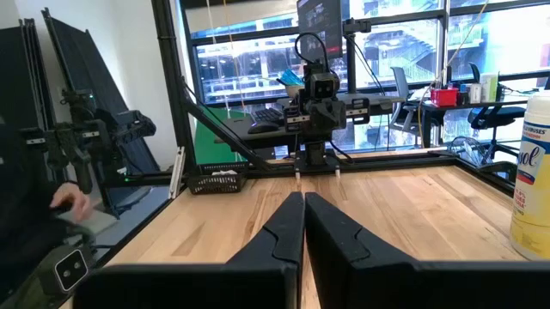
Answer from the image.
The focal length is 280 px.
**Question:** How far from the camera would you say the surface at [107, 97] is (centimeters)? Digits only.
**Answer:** 282.8

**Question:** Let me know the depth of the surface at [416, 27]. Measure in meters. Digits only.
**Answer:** 3.221

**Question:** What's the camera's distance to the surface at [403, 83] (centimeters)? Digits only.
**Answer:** 325.9

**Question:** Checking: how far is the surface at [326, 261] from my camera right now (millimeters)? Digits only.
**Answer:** 75

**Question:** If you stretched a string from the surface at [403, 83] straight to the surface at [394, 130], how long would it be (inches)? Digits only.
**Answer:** 25.1

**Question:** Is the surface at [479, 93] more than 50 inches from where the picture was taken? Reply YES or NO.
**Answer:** YES

